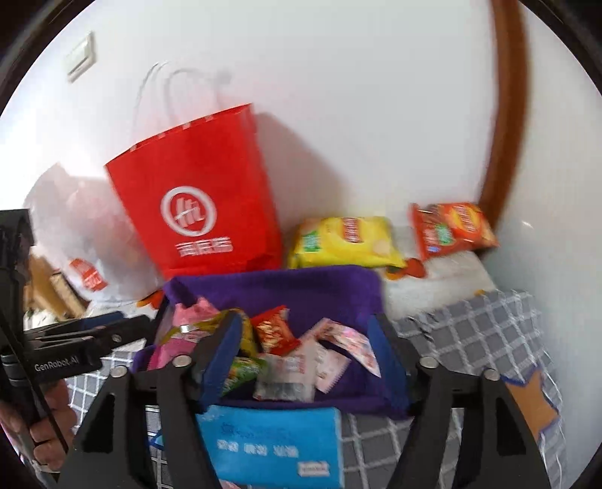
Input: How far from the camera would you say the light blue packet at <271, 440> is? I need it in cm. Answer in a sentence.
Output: Seen from the camera, the light blue packet at <271, 440> lies at a depth of 16.0 centimeters.
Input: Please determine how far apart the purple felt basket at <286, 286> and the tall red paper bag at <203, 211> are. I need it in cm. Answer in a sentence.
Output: The 3D distance between the purple felt basket at <286, 286> and the tall red paper bag at <203, 211> comes to 17.0 centimeters.
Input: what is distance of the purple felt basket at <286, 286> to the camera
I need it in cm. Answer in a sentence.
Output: The purple felt basket at <286, 286> has a depth from the camera of 36.2 centimeters.
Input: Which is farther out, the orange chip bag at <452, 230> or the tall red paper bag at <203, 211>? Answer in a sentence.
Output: Between the orange chip bag at <452, 230> and the tall red paper bag at <203, 211>, the greater distance from the camera belongs to the orange chip bag.
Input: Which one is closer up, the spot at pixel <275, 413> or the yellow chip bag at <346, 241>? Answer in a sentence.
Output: Between the spot at pixel <275, 413> and the yellow chip bag at <346, 241>, the one that comes first in depth is the spot at pixel <275, 413>.
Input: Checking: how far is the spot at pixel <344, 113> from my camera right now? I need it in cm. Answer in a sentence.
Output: The z-distance from the camera to the spot at pixel <344, 113> is 31.8 centimeters.
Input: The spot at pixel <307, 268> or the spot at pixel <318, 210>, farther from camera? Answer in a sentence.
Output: In this photo, of the spot at pixel <307, 268> and the spot at pixel <318, 210>, the more distant one is the spot at pixel <318, 210>.
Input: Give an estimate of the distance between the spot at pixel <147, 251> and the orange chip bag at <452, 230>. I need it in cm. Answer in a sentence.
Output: A straight line from the spot at pixel <147, 251> to the orange chip bag at <452, 230> would be 56.3 centimeters long.
